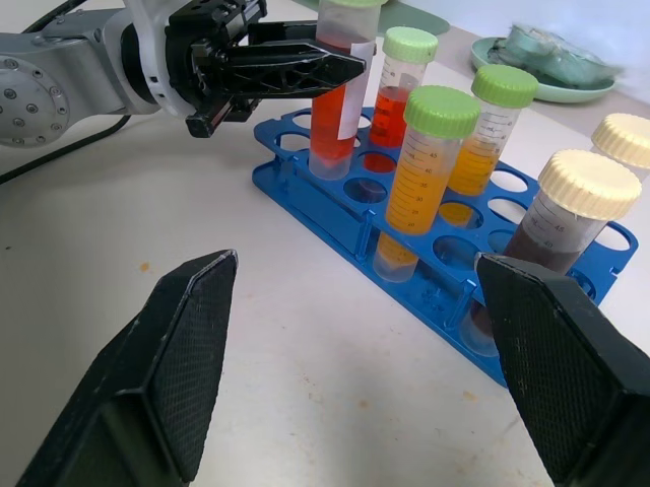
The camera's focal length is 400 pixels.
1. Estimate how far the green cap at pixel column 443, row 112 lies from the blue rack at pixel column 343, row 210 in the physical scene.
around 95 mm
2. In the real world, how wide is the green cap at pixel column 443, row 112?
around 33 mm
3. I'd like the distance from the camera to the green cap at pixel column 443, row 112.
around 181 mm
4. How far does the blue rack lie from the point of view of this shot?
around 258 mm
